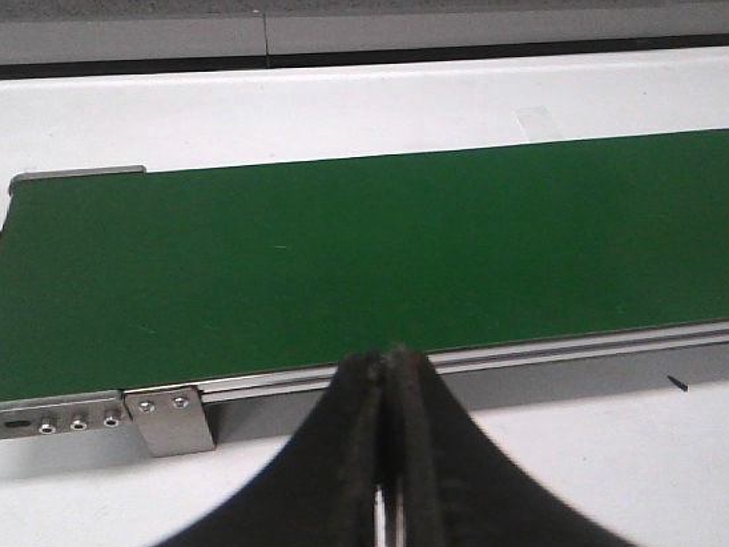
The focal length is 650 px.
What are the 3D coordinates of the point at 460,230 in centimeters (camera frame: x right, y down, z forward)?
(5.7, -2.5, 38.5)

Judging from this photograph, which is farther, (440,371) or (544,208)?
(544,208)

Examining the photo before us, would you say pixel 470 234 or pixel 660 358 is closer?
pixel 470 234

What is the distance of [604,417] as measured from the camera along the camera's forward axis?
392 millimetres

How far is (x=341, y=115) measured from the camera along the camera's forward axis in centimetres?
55.7

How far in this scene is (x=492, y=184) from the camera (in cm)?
41.0

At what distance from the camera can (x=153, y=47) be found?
571 mm

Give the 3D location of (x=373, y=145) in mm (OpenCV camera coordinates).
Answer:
(7, -105, 535)

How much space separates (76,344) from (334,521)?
11.97 inches

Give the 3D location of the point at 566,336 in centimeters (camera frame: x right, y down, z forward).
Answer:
(10.5, 3.3, 34.1)

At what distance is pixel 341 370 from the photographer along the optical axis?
0.10m

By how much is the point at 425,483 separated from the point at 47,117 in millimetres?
556

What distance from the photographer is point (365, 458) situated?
78 mm

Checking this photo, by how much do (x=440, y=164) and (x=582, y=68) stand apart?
272mm

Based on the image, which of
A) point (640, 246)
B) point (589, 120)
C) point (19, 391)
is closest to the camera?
point (19, 391)

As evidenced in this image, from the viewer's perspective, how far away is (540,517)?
0.06 meters

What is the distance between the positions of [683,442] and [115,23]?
52.2cm

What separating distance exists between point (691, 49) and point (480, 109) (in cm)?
24.0

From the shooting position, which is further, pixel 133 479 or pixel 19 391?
pixel 133 479

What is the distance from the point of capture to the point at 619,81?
0.60 meters

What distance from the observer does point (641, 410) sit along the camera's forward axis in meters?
0.40

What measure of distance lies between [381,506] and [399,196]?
30.0 cm

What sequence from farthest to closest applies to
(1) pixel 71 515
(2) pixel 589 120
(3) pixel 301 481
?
(2) pixel 589 120 > (1) pixel 71 515 > (3) pixel 301 481
